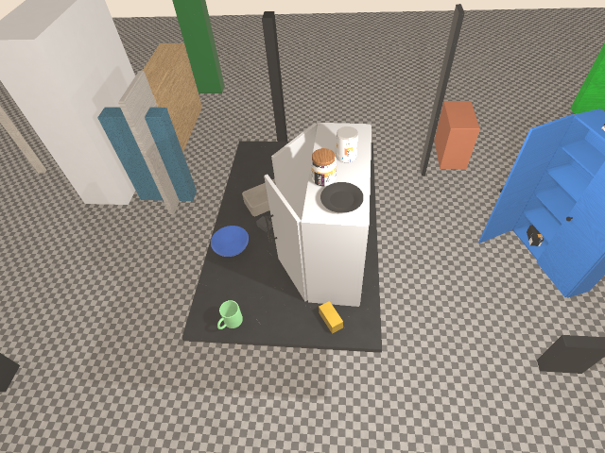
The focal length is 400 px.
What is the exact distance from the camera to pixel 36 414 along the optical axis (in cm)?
222.6

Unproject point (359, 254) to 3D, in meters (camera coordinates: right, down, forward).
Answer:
(0.195, 0.095, 1.373)

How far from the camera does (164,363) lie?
2373 mm

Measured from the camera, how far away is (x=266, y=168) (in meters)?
2.224

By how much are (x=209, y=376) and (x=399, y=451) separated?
109.5cm

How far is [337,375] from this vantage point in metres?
2.275

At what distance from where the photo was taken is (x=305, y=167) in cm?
170.3

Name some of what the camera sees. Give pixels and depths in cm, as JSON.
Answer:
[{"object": "mug", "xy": [228, 311], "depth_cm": 164.7}, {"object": "jar", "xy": [323, 167], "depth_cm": 131.1}, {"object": "can", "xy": [347, 143], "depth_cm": 138.2}, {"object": "plate", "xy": [341, 197], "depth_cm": 133.7}]

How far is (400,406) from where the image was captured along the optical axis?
2151 millimetres

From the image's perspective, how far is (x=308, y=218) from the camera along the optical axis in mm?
1291

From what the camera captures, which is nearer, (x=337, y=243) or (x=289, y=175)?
(x=337, y=243)

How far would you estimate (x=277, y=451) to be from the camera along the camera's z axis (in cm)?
204.5

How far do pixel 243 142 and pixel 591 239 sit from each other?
2017 mm

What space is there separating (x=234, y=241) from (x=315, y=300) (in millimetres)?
503

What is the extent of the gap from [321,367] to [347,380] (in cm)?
16.0

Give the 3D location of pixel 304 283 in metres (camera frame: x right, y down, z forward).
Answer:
(0.009, 0.223, 1.571)

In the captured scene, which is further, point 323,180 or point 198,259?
point 198,259

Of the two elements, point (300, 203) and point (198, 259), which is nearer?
point (300, 203)
